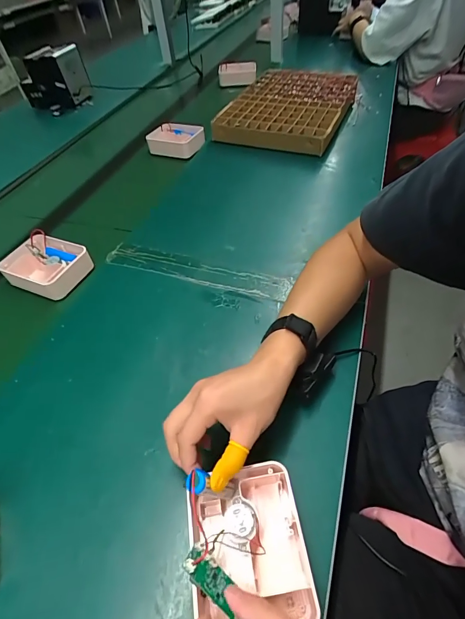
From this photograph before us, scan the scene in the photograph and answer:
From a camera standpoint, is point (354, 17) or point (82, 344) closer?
point (82, 344)

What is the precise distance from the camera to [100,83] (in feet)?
3.827

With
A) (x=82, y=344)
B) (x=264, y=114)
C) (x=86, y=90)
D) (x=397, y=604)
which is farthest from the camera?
(x=86, y=90)

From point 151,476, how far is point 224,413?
0.131 metres

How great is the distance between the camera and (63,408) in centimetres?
43.2

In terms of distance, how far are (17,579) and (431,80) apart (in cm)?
164.4

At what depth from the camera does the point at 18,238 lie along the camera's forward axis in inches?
30.09

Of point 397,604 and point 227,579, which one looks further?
point 397,604

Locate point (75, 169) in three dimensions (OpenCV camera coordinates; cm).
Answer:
(-56.6, -50.5, 124.4)

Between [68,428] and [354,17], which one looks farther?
[354,17]

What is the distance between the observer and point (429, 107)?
128.0cm

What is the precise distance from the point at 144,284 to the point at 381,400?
41.6 centimetres

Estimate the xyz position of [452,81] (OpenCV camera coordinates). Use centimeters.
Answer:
(78.8, -81.7, 123.3)

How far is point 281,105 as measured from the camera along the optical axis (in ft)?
2.948

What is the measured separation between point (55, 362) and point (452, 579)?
0.542m

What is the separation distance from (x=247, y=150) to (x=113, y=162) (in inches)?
13.81

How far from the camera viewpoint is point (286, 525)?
0.332 metres

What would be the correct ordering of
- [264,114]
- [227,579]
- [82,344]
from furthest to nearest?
[264,114], [82,344], [227,579]

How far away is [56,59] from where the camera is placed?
102.9 centimetres

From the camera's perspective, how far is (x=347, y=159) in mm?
857

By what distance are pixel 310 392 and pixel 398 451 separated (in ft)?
0.555

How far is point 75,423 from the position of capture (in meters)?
0.417

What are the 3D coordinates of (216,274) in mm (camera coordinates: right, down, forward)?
(-26, -58, 572)
